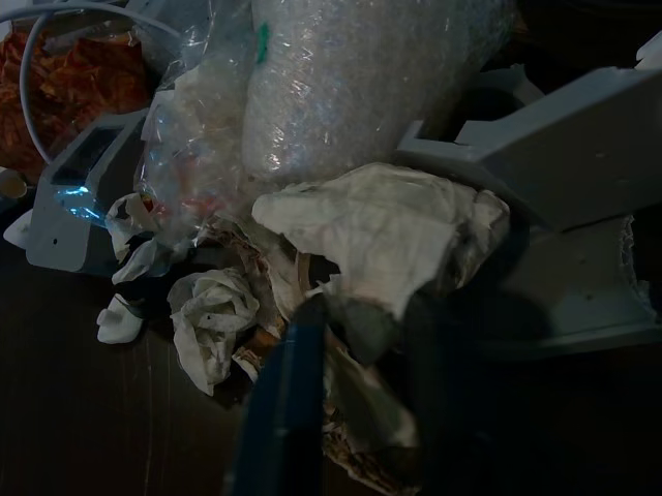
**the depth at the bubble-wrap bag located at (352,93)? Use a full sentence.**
The depth of the bubble-wrap bag located at (352,93) is 4.8 inches.

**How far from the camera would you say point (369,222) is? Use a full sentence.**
From where the picture was taken, point (369,222) is about 4.3 inches away.

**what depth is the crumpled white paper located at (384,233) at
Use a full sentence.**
The photo places the crumpled white paper located at (384,233) at a depth of 4.2 inches.

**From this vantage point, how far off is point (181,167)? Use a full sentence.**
Looking through the camera, point (181,167) is about 6.6 inches away.

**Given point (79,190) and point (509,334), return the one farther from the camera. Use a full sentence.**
Seen from the camera, of point (79,190) and point (509,334) the further one is point (79,190).

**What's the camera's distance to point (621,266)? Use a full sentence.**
The photo places point (621,266) at a depth of 4.5 inches.

